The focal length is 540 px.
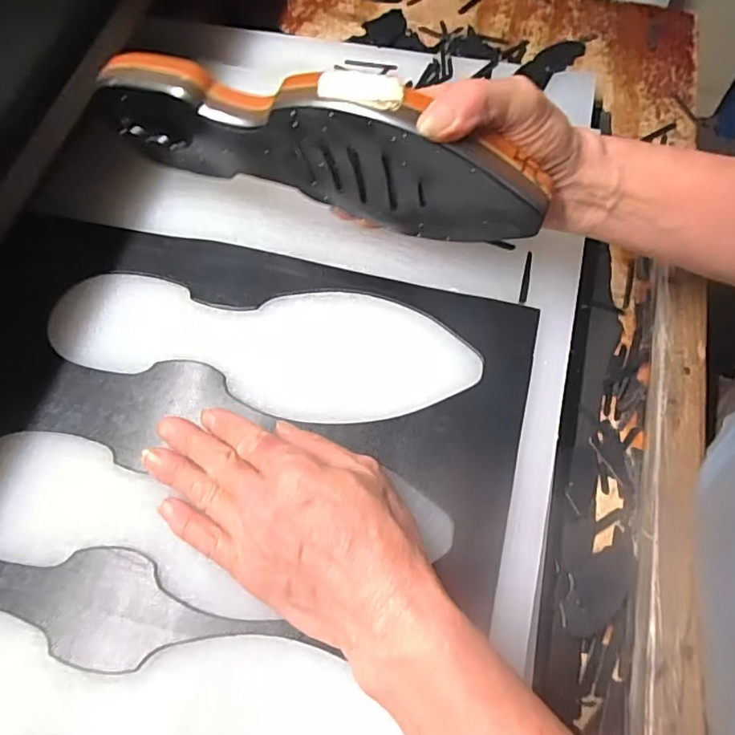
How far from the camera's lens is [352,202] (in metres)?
0.35

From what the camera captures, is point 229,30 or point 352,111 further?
point 229,30

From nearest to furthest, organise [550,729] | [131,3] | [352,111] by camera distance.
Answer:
[550,729], [352,111], [131,3]

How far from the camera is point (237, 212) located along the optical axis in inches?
16.38

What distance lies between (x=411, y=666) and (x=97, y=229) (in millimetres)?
377

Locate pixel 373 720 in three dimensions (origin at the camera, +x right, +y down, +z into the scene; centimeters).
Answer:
(0.3, 18.1, 27.6)

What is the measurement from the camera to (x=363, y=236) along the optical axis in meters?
0.41

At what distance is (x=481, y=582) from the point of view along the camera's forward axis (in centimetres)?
29.8

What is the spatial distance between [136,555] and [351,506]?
13.4cm

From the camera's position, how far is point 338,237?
40.4cm

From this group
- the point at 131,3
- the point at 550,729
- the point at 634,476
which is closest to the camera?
the point at 550,729

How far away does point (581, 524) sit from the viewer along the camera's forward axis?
351 millimetres

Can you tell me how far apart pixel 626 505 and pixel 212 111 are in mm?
368

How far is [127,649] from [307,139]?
298 mm

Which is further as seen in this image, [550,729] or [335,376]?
[335,376]

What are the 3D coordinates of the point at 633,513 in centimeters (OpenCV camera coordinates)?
(17.8, 9.8, 36.0)

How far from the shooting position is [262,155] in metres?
0.34

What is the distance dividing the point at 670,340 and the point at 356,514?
272 millimetres

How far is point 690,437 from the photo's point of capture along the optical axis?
35.6 centimetres

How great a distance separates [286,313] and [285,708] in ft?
0.78

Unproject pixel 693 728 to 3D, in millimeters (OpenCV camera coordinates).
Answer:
(176, 195, 291)

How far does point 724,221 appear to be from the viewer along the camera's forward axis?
316 millimetres

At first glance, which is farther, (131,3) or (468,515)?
(131,3)
